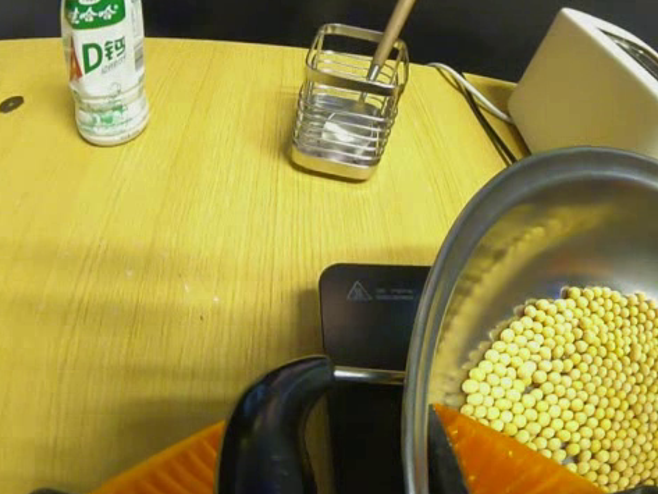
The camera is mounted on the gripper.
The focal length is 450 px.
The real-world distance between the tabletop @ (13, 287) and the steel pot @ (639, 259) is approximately 390 mm.
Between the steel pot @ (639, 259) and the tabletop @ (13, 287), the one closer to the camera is the steel pot.
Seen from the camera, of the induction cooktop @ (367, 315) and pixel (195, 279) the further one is pixel (195, 279).
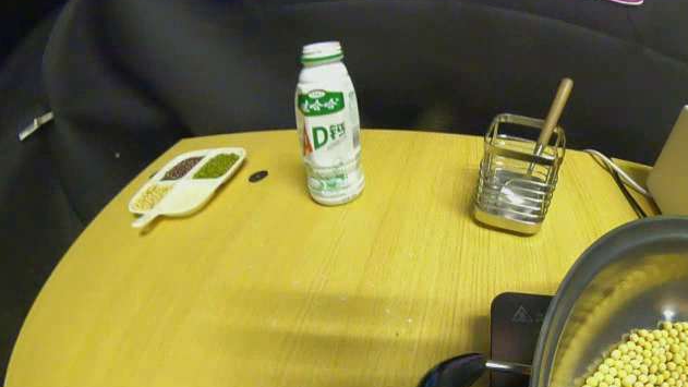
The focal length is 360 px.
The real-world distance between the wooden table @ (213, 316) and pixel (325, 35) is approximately 553 mm.
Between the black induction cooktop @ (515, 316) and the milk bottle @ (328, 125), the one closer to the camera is the black induction cooktop.
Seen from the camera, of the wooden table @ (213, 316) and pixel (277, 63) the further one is pixel (277, 63).
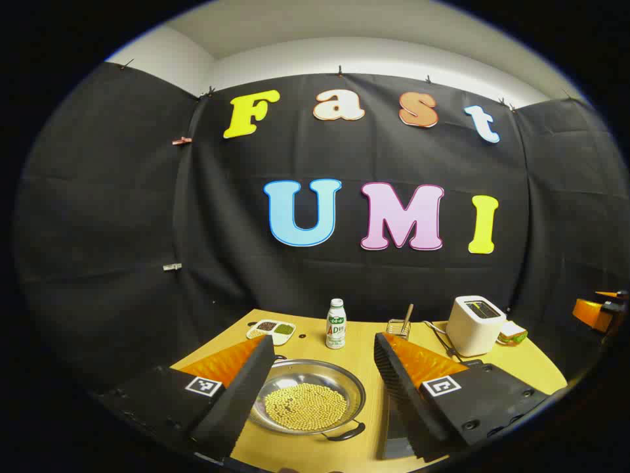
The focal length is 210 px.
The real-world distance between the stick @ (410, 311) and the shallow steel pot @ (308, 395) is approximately 452 mm.
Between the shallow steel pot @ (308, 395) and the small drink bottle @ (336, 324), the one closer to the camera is the shallow steel pot.
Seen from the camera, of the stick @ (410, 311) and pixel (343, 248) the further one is pixel (343, 248).
